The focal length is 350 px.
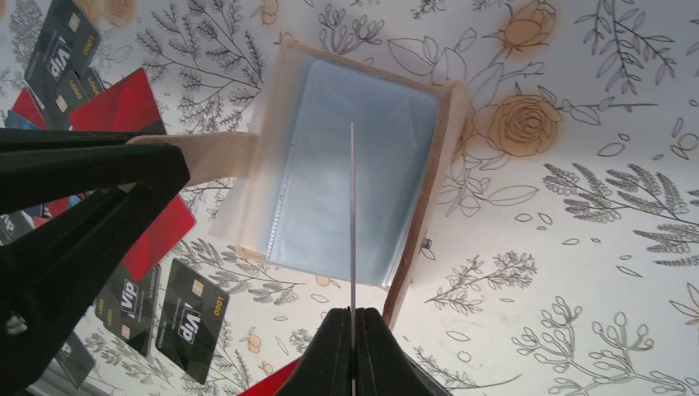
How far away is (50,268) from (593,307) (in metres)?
0.203

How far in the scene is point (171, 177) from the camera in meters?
0.123

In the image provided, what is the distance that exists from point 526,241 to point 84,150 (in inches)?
6.61

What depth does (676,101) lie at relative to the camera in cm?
13.0

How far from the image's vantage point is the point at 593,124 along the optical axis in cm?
14.1

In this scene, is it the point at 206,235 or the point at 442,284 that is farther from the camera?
the point at 206,235

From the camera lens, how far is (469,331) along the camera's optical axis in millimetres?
175

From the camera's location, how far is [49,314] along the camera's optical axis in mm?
100

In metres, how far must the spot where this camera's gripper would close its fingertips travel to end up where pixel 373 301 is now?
0.100

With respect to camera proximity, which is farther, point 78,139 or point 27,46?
point 27,46

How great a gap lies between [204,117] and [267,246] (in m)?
0.103

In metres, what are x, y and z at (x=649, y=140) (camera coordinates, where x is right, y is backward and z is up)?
(0.115, -0.134, 0.023)

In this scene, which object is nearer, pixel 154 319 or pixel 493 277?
pixel 493 277

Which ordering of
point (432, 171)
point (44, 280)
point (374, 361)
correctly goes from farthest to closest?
point (432, 171), point (44, 280), point (374, 361)

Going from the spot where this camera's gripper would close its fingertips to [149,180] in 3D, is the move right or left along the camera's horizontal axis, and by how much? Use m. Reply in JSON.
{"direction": "left", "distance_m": 0.069}

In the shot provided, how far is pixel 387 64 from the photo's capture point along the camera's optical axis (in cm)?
16.9

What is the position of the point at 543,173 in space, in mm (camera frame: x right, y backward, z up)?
(82, -151, 12)

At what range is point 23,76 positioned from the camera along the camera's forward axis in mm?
285

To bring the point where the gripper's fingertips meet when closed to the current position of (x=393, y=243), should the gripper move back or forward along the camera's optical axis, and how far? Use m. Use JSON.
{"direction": "forward", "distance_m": 0.066}

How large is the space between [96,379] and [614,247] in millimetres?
410

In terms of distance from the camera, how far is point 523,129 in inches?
5.94

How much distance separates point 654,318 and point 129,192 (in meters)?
0.207

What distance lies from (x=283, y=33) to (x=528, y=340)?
0.645 ft

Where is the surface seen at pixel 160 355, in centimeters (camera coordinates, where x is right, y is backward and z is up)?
(-15.1, -27.7, -12.1)

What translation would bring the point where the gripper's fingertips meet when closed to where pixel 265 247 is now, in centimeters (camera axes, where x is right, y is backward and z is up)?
(-4.2, -7.0, 1.2)

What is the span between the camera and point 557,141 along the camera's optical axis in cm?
14.7

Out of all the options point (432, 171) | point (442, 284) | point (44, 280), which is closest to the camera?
point (44, 280)
